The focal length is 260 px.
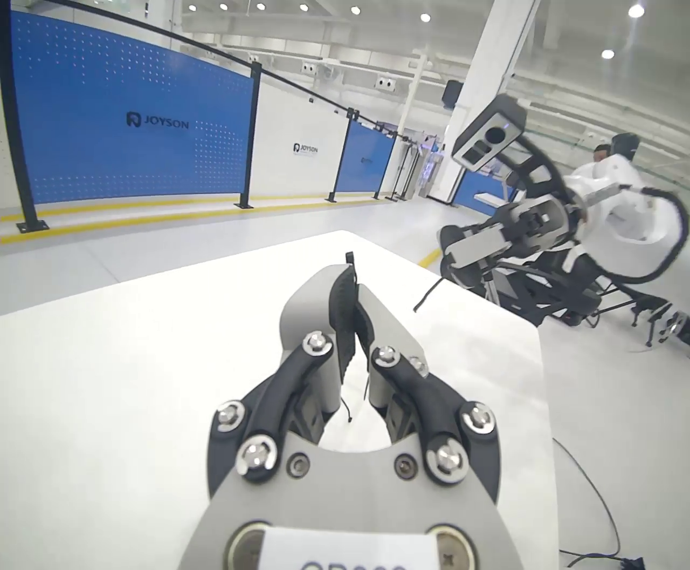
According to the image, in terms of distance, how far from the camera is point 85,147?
4.390ft

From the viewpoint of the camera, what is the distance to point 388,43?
436.8 centimetres

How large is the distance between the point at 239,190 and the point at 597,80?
5.315 metres

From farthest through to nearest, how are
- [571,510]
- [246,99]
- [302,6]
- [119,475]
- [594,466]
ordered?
1. [302,6]
2. [246,99]
3. [594,466]
4. [571,510]
5. [119,475]

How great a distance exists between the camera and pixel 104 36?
3.811 feet

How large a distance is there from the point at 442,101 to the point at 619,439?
4.765 meters

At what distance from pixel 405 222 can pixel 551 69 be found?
12.096 ft

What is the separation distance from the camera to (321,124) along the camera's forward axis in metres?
2.668

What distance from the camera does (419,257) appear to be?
7.832 ft

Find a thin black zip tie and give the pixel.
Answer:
(349,257)

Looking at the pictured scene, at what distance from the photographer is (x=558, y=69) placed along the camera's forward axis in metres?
3.719

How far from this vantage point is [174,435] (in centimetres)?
22.0

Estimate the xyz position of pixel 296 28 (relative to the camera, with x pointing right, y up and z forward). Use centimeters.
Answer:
(-100.9, 475.8, 451.6)

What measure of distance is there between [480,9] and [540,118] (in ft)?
6.278

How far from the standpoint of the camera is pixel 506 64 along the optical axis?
3.231m

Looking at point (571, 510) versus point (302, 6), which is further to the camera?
point (302, 6)

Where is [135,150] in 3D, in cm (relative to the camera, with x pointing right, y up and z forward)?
(-136.3, 85.1, 154.8)

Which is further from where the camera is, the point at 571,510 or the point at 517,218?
the point at 571,510
